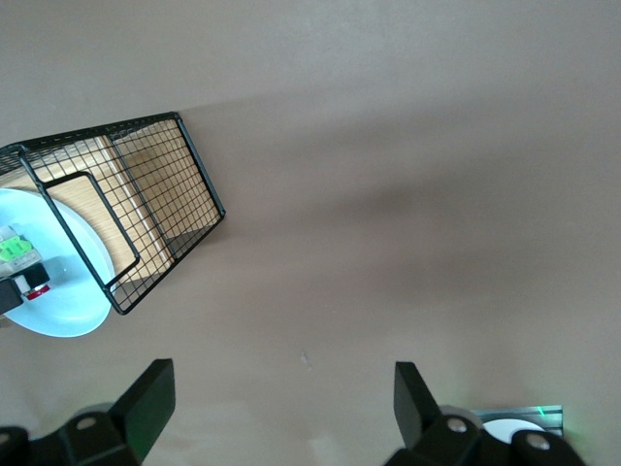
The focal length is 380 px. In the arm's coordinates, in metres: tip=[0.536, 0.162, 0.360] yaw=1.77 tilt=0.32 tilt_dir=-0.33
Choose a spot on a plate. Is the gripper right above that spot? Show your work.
Plate: at (74, 308)
Going straight down, the gripper lands at: (346, 174)
Gap right in the image: about -0.313 m
Gap up in the image: about -0.132 m
Image right, in the arm's axes = (cos(yaw), sin(yaw)) = (cos(1.77), sin(1.77)) = (-0.198, 0.980)
Image up, in the arm's axes = (-sin(yaw), cos(yaw)) = (-0.980, -0.198)
Move = gap right * image right + gap up * image up = -0.313 * (-0.198, 0.980) + (-0.132) * (-0.980, -0.198) = (0.191, -0.281) m
Goal = tip + move = (0.536, 0.162) + (0.191, -0.281) = (0.727, -0.119) m
Length of the move = sqrt(0.191^2 + (-0.281)^2) = 0.340 m
Lined up (within 0.02 m)? 0.340 >= 0.02, so no
